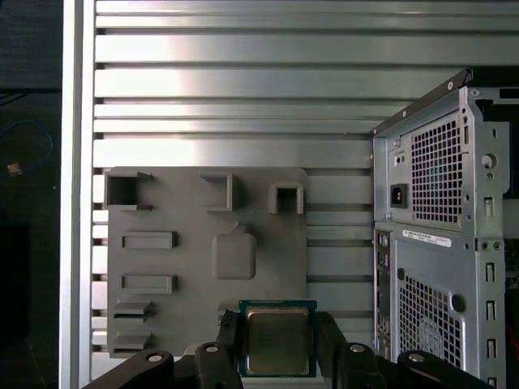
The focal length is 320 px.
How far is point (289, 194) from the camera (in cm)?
34.2
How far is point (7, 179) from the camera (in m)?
1.210
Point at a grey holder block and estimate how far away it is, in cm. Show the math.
Pixel: (285, 196)
Edges: (268, 198), (303, 198)
Span in pixels = 303 - 268 = 35 px
Actual span ≈ 3.4 cm
Depth = focal length · actual span / span in pixels = 320 · 3.4 / 35 = 31.1 cm
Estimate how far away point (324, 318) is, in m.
0.144
